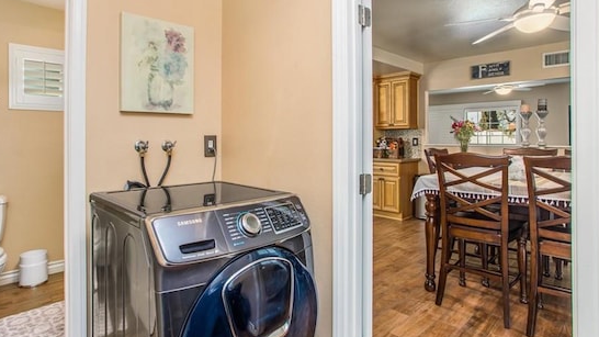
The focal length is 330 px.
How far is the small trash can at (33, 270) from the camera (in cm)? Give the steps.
Endpoints: (32, 249), (32, 287)
Physical size ≈ 31.0 cm
Size in pixels = 287 - 249 = 38 px
Depth = focal length · physical size / size in pixels = 330 · 31.0 / 38 = 269.2 cm
